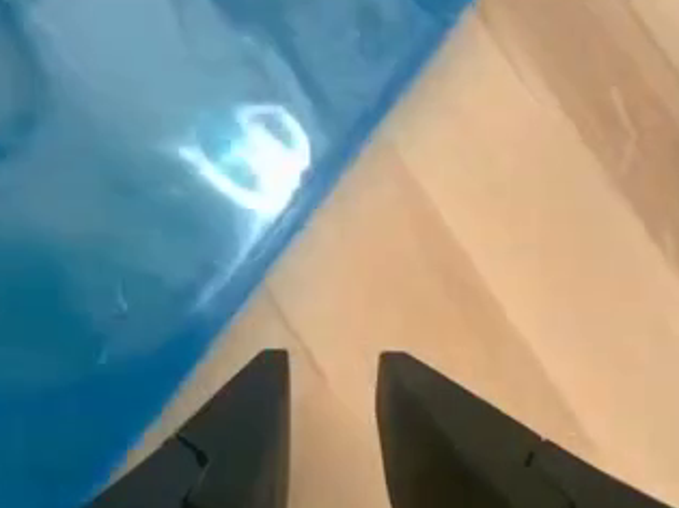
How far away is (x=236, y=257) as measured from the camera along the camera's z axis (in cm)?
15.2

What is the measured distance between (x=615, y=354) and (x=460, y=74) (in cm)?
7.6

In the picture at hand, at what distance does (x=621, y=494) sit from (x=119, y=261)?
108 mm

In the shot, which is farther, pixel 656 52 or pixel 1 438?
pixel 656 52

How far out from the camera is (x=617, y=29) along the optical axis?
189 millimetres

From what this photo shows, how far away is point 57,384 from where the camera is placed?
0.449 feet

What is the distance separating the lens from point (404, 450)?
3.60 inches

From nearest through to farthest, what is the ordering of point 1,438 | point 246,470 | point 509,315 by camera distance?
point 246,470 < point 1,438 < point 509,315

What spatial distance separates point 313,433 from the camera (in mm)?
149

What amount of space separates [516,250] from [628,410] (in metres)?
0.045

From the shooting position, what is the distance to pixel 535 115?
17.8 cm

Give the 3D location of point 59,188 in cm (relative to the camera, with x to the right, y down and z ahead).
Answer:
(-6.0, -1.4, 14.4)

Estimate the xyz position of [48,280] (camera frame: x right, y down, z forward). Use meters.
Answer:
(-0.060, 0.006, 0.140)

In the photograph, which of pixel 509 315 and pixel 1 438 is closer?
pixel 1 438

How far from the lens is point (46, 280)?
140 mm

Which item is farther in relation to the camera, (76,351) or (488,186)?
(488,186)

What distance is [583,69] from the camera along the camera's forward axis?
184 millimetres

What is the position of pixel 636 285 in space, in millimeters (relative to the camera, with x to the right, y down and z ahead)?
(71, 7, 177)

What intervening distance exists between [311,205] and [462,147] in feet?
0.132

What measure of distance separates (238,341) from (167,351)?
15 millimetres

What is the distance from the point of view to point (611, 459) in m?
0.166

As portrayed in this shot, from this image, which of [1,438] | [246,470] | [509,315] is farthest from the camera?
[509,315]

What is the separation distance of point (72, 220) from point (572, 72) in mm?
127
